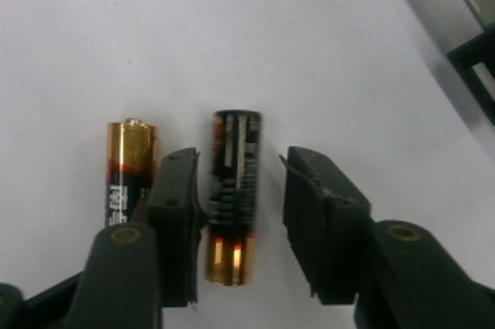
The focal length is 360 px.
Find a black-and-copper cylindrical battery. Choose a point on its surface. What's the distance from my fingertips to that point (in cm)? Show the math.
Where the fingertips would meet: at (243, 207), depth ≈ 11.2 cm
Black-and-copper cylindrical battery: at (235, 193), depth ≈ 10.1 cm
Forward = object depth - fingertip depth = 10.1 - 11.2 = -1.1 cm
Right of the fingertips ≈ -0.3 cm
Down from the fingertips ≈ -0.4 cm
Distance = sqrt(forward^2 + right^2 + down^2) = sqrt((-1.1)^2 + (-0.3)^2 + (-0.4)^2) = 1.2 cm
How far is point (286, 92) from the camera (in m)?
0.111
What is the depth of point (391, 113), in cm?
11.3
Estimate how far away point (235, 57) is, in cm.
11.0
